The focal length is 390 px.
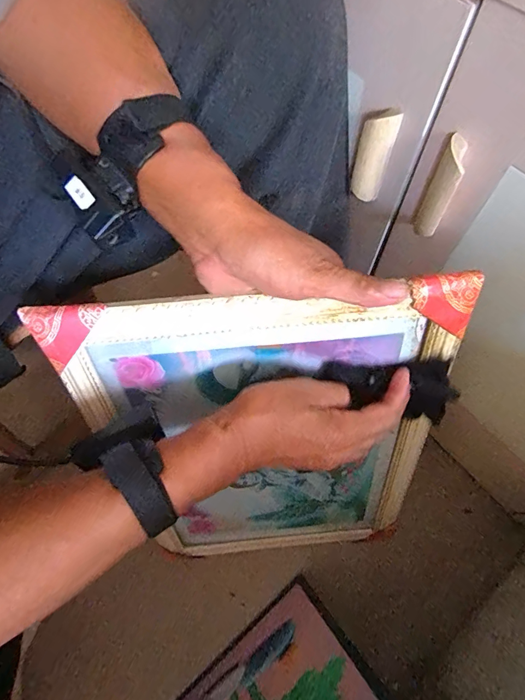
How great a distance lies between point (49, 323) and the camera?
0.991 feet

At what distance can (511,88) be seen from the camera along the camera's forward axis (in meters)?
0.259

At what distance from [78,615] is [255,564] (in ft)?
0.859

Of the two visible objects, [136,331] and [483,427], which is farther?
[483,427]

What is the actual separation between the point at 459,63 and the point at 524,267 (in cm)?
16.5

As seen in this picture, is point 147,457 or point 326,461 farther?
point 326,461

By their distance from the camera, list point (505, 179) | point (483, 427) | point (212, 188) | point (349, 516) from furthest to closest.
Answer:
1. point (349, 516)
2. point (483, 427)
3. point (505, 179)
4. point (212, 188)

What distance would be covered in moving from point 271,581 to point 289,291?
0.534 m

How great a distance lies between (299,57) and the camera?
287 millimetres

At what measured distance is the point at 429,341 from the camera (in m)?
0.344

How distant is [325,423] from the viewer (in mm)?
309

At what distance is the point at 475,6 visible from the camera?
24.7cm

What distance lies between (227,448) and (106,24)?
0.971 feet

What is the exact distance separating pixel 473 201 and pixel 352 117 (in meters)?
0.138

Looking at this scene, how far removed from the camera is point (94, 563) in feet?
0.815

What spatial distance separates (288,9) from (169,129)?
117 millimetres

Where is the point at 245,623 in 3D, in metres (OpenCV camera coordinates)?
(-0.026, 0.407, 0.581)

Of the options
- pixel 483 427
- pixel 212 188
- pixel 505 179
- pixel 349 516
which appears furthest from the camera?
pixel 349 516

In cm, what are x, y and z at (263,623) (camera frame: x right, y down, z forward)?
(0.1, 39.8, 56.8)

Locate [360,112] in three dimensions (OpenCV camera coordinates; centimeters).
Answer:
(9.1, -21.9, 36.4)

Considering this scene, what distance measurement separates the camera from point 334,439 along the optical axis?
0.313m

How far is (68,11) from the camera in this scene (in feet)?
0.822
